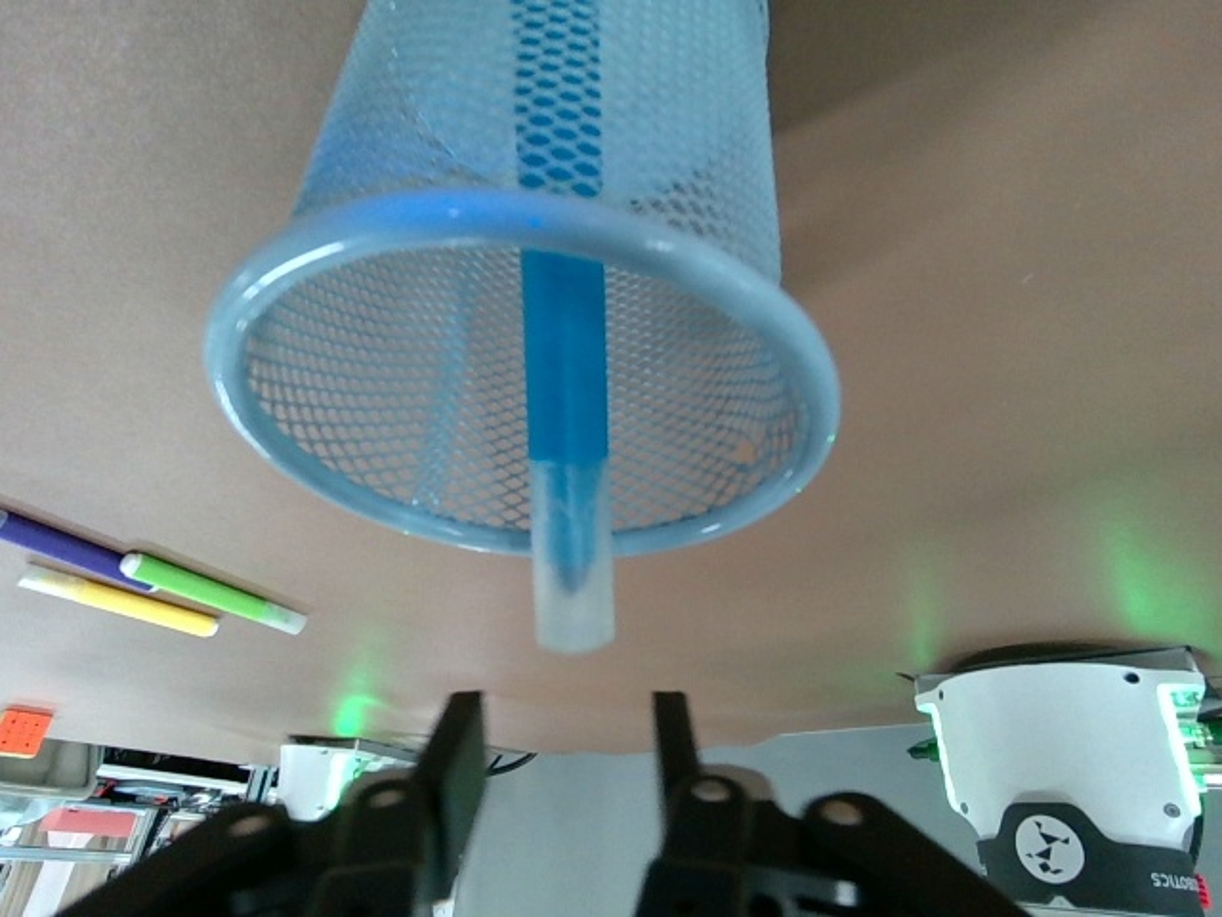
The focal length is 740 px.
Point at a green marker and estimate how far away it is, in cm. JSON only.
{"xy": [149, 572], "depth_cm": 45.3}
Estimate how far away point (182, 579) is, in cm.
46.8
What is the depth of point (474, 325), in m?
0.161
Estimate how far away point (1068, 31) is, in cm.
14.6
